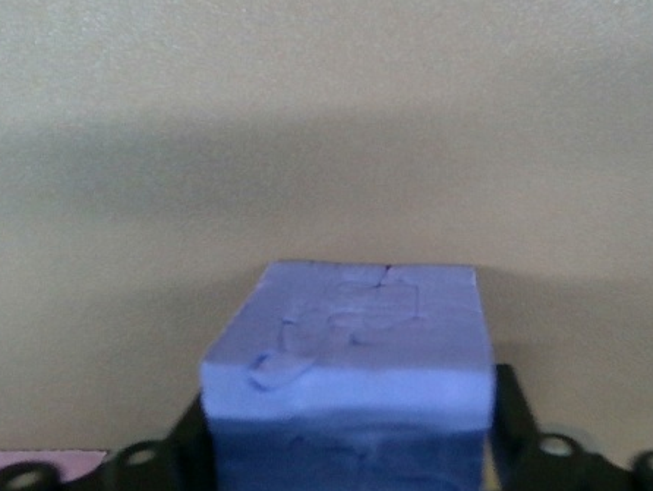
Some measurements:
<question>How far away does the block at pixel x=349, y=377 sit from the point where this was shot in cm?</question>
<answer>11.6 centimeters.</answer>
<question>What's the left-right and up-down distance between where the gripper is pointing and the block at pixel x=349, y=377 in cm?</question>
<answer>0.1 centimeters to the left, then 2.4 centimeters up.</answer>
